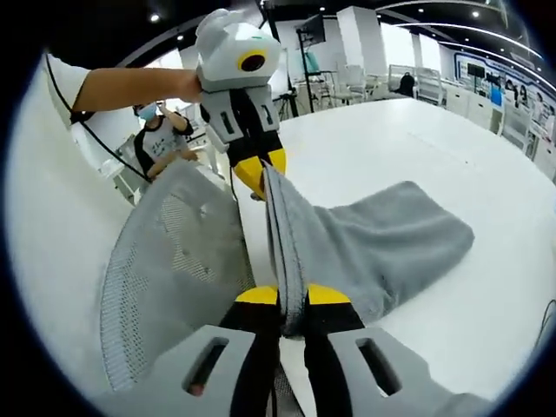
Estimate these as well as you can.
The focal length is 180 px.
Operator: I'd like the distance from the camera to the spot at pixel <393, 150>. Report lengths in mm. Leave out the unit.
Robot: 431
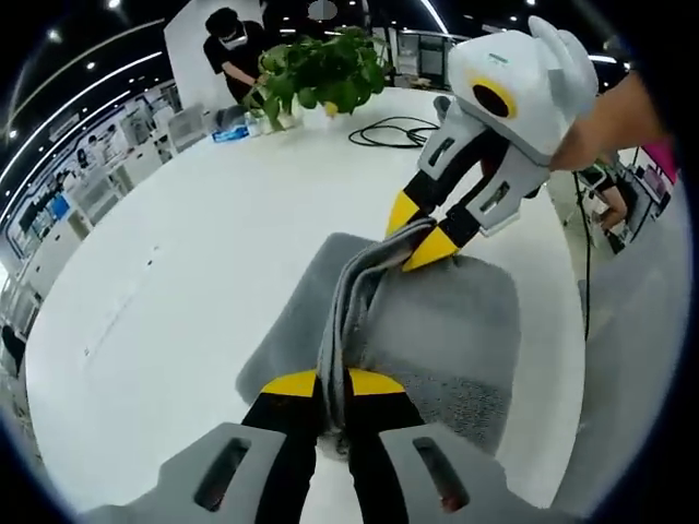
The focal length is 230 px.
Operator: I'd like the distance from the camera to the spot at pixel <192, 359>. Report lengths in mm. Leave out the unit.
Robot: 178
